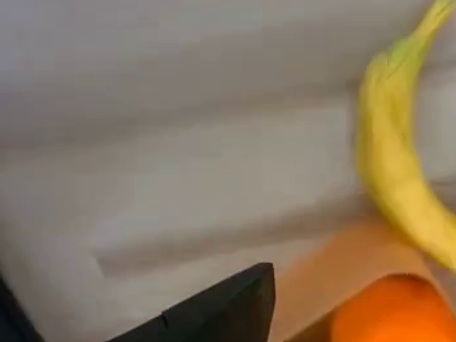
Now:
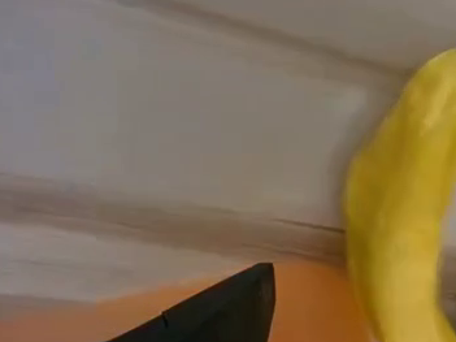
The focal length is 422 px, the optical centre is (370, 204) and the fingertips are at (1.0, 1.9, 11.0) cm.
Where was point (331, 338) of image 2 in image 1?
[393, 266]
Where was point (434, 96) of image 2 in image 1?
[368, 88]
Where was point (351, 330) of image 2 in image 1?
[404, 257]
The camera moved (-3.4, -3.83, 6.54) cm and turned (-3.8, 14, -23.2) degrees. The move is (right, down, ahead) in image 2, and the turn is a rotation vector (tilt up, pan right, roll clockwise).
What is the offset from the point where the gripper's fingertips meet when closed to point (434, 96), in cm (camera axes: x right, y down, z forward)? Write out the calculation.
In image 1: (368, 88)
Lens distortion: small
Without the rotation = (368, 88) rotated by (3.8, -14, 23.2) degrees = (319, 43)
Shift in x = 319 − 434 = -115 px
Pixels from centre = 319 − 370 = -51 px
Depth = (focal length × move right − pixels from centre × move ahead) ÷ shift = (422 × (-3.4) − (-51) × 6.54) ÷ (-115) = (-1434.8 − (-333.54)) ÷ (-115) = -1101.26 ÷ (-115) = 9.6 cm
Right of the camera = (x − centre x) × depth ÷ focal length = (434 − 370) × 9.6 ÷ 422 = 1.5 cm
Down from the camera = (y − centre y) × depth ÷ focal length = (96 − 204) × 9.6 ÷ 422 = -2.5 cm
Offset = (right, down, depth) − fingertips = (1.5, -2.5, 9.6) − (1.0, 1.9, 11.0) = (0.5, -4.4, -1.4) cm
Between the fingers? no
